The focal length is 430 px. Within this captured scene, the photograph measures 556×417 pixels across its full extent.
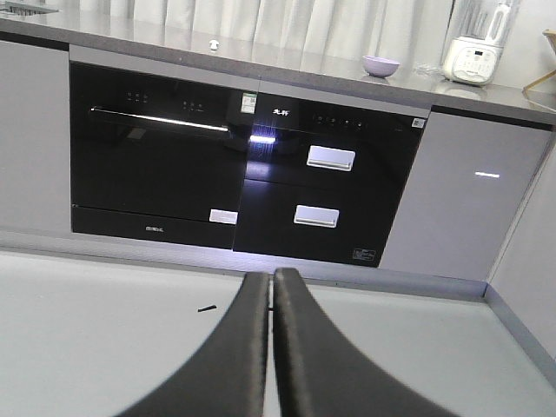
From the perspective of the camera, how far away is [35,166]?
4.772 ft

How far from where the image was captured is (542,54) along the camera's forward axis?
198.9 cm

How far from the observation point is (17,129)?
54.96 inches

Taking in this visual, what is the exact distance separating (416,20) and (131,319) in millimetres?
1687

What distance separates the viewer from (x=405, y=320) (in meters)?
1.63

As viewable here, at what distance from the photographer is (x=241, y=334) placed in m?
0.08

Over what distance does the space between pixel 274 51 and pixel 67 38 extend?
0.76 metres

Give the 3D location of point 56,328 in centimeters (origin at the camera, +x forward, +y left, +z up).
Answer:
(129.4, 62.2, -40.9)

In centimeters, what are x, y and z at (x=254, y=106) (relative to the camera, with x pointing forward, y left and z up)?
(141.6, 4.0, 27.7)

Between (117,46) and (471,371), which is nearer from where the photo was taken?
(117,46)

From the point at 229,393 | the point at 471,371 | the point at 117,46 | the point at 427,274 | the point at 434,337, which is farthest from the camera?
the point at 427,274

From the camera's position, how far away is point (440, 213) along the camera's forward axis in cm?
162.5

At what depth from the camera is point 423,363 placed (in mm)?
1433

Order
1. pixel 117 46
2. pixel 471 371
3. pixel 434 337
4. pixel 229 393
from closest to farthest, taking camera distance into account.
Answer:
pixel 229 393, pixel 117 46, pixel 471 371, pixel 434 337

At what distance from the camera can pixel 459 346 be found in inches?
60.83

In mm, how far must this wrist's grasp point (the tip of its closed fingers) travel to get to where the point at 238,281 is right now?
1567

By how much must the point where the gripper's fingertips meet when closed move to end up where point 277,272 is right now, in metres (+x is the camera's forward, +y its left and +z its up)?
(0.000, -0.003, 0.007)

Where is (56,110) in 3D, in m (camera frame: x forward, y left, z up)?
(1.379, 0.664, 0.254)

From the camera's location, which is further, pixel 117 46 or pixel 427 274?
pixel 427 274

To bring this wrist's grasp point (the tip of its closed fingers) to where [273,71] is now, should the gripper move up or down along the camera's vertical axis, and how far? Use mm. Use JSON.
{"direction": "up", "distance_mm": 405}

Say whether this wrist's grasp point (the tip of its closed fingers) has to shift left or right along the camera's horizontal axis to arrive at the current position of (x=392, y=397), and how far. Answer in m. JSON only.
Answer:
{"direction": "right", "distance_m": 0.018}

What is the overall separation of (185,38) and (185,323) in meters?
1.00

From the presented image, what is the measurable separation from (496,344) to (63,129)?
5.502ft

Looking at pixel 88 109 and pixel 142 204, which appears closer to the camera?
pixel 88 109

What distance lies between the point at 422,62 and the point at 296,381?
7.084ft

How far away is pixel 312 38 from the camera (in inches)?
75.55

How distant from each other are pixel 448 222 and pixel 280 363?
1.69 meters
